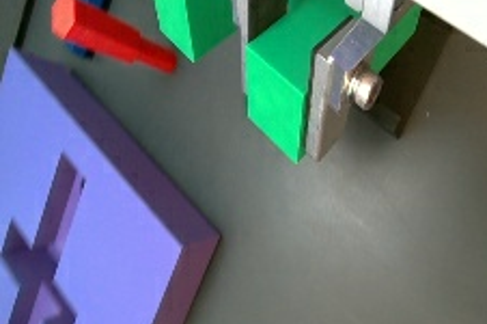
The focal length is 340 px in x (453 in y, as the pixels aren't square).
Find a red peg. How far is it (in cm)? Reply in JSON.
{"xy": [74, 20], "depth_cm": 20.5}
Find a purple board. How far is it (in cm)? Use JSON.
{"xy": [104, 262], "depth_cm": 25.9}
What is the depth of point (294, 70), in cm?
13.3
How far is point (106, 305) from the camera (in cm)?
25.8
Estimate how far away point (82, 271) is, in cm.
26.8
